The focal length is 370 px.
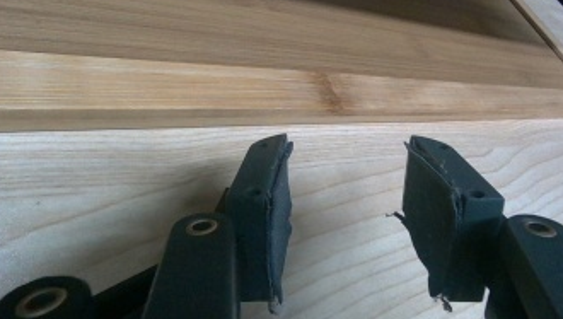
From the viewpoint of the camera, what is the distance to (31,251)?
0.089 meters

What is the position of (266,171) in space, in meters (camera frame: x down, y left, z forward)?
(0.003, 0.003, 0.083)

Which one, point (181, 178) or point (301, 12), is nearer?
point (181, 178)

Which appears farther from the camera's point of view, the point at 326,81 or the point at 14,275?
the point at 326,81

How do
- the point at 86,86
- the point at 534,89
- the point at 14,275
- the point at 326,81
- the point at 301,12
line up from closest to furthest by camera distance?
1. the point at 14,275
2. the point at 86,86
3. the point at 326,81
4. the point at 301,12
5. the point at 534,89

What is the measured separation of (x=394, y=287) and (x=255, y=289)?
0.206 feet

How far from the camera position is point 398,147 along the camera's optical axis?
16.1 cm

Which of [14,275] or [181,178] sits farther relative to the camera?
[181,178]

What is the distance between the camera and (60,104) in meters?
0.101

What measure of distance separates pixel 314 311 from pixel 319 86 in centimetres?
8.4

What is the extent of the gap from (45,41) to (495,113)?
0.691 feet

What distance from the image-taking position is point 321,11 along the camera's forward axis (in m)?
0.193

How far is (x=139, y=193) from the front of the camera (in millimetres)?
106

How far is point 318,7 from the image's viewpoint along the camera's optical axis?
194mm

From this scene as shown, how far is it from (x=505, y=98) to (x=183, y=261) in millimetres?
217

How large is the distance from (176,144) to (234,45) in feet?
0.177

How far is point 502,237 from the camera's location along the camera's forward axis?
0.226 feet

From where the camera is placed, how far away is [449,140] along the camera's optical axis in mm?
179

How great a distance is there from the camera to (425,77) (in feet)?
0.654

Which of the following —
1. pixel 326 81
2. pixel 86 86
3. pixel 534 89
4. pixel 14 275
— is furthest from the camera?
pixel 534 89

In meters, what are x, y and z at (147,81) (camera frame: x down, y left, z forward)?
(-0.024, 0.041, 0.116)

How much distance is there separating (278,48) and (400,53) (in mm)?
80

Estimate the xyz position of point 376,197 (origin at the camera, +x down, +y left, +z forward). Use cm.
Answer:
(1.4, -3.6, 13.9)
